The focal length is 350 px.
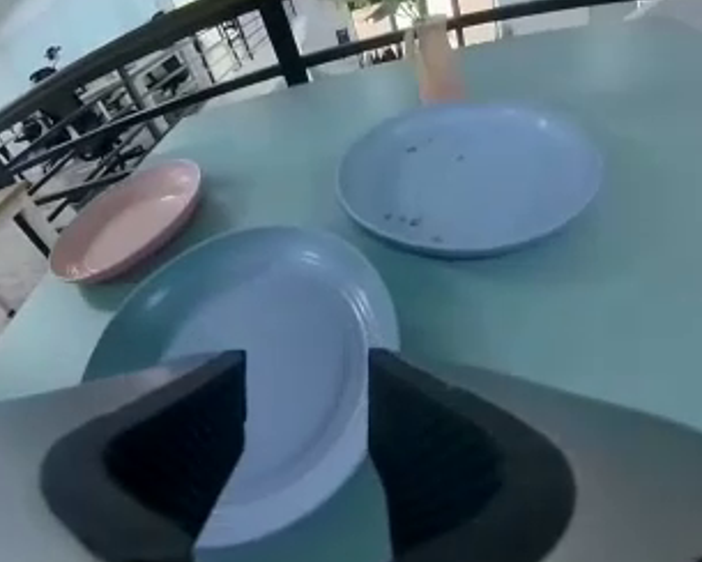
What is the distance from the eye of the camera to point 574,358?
211 mm

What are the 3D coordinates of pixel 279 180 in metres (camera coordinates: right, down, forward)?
(-0.092, -0.128, 0.430)

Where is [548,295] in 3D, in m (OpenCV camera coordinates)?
(0.142, 0.016, 0.243)

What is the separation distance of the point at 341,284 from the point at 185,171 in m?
0.331

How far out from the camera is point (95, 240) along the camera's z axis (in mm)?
440

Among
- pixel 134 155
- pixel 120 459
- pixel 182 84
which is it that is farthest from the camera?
pixel 182 84

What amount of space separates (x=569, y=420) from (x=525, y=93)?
49.0 centimetres

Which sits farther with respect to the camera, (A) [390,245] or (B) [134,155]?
(B) [134,155]

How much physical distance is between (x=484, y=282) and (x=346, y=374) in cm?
12.3

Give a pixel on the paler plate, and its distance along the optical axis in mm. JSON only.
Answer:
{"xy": [472, 180], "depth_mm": 327}

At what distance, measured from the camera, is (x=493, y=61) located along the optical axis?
20.10 inches

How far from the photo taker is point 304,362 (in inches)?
10.00

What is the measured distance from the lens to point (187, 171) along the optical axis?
0.452 m

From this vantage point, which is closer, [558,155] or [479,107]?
[558,155]

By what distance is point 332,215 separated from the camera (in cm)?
35.9

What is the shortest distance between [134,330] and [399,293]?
0.232m

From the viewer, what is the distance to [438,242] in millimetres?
290

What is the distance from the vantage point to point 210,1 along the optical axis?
0.582 meters
